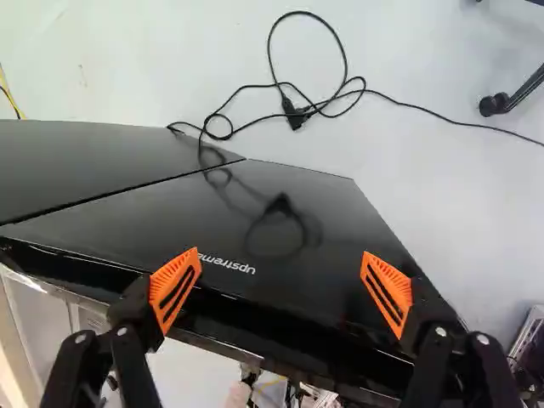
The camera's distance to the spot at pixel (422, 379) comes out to 8.2 centimeters.
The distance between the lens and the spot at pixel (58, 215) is 22.3 centimeters.
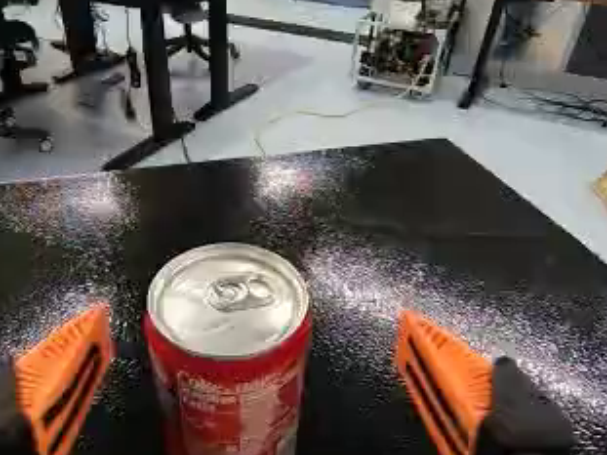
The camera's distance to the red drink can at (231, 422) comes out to 15.8 centimeters.
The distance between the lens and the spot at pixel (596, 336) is 29.9 centimeters.
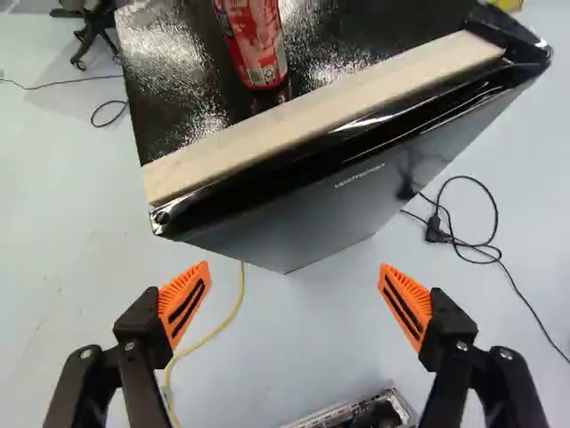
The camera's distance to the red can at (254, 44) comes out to 20.5 centimeters.
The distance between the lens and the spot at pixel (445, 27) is 24.7 centimeters.
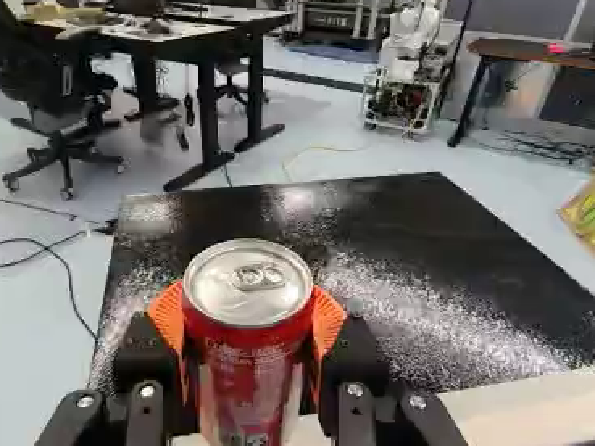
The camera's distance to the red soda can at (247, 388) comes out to 15.8 centimeters.
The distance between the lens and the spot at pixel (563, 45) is 281.9 centimeters.
